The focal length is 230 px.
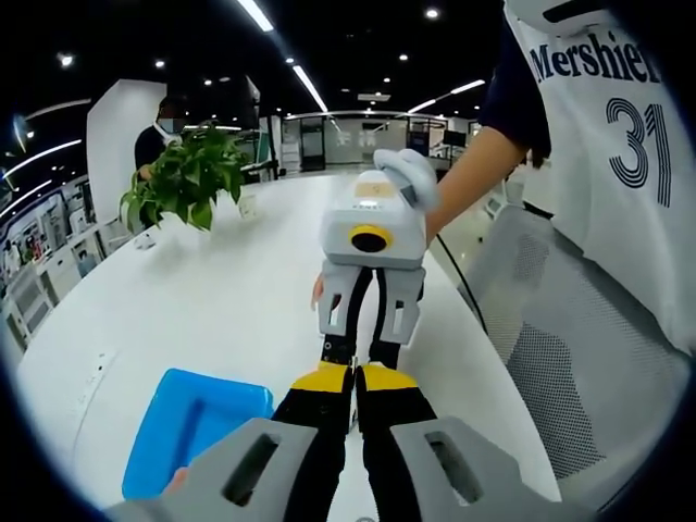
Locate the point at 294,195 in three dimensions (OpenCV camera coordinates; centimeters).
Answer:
(-28.0, -32.9, 107.2)

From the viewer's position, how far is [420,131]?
5211mm

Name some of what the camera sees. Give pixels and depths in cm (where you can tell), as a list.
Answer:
- potted plant (190, 179): 38.7 cm
- mesh chair (587, 359)

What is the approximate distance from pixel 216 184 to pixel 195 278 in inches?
9.70

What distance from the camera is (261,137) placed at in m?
1.473

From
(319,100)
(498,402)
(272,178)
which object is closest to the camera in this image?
(498,402)

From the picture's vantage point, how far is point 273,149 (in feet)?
5.294

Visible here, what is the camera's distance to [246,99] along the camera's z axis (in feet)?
4.211

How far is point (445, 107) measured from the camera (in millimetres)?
4656

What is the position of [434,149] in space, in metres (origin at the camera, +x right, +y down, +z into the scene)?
(2.185, -2.950, 5.213)

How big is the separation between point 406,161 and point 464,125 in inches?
271.29

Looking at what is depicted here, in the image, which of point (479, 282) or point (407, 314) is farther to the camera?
point (479, 282)

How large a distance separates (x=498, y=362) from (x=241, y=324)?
0.350 m

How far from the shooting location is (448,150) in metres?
4.376

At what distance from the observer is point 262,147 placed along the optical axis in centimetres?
151.4

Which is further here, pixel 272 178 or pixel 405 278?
pixel 272 178

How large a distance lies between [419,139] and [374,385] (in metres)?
6.444

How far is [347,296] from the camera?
0.185 meters
